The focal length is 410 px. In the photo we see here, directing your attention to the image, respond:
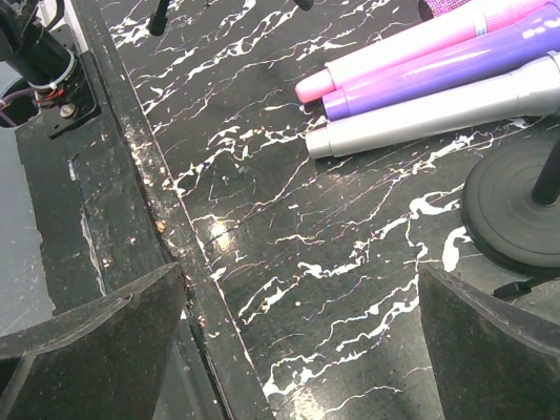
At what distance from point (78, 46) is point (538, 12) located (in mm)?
552

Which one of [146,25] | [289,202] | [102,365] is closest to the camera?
[102,365]

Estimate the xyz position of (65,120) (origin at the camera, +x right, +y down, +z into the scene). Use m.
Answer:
(-0.257, -0.108, 0.509)

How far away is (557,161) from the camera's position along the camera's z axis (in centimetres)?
23.9

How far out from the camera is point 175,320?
0.144 m

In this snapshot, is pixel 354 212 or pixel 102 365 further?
pixel 354 212

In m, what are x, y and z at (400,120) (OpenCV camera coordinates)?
(0.100, -0.074, 0.336)

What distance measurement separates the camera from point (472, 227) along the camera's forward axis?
30.0cm

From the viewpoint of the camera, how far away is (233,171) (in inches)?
15.84

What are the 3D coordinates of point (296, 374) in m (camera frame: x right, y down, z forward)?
(0.013, 0.122, 0.302)

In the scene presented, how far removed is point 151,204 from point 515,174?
0.335m

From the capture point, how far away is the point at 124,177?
0.449m

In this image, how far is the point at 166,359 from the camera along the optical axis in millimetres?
135

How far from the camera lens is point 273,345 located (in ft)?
1.039

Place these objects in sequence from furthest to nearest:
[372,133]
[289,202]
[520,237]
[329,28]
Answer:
[329,28]
[289,202]
[372,133]
[520,237]

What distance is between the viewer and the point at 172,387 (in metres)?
0.330

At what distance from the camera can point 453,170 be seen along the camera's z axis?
33.4cm

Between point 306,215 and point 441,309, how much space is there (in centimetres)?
24.0

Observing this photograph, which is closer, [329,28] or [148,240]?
[148,240]

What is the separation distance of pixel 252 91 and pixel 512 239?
29.1cm

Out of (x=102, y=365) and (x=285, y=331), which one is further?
(x=285, y=331)

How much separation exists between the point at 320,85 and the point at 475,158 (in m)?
0.154

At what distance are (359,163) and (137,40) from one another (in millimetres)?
358
